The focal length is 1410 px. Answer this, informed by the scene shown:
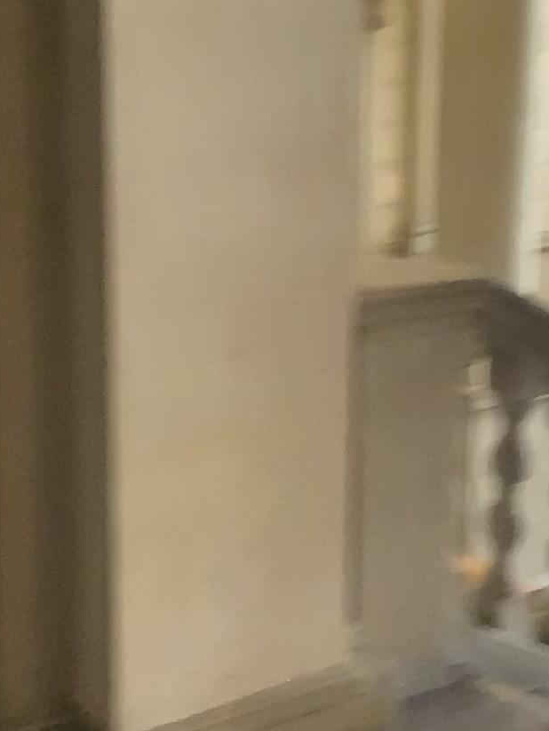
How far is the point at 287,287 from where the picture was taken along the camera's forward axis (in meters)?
2.69

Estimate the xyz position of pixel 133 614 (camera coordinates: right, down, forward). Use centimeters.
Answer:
(-26, 46, 262)

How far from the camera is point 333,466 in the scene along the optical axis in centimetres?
283

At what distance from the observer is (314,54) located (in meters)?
2.62

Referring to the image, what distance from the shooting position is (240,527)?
2713 mm

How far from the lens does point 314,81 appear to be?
263 centimetres

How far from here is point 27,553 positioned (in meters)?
2.66

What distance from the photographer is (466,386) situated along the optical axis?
3.44m

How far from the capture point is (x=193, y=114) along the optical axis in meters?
2.49

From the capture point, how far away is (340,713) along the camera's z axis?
288 centimetres
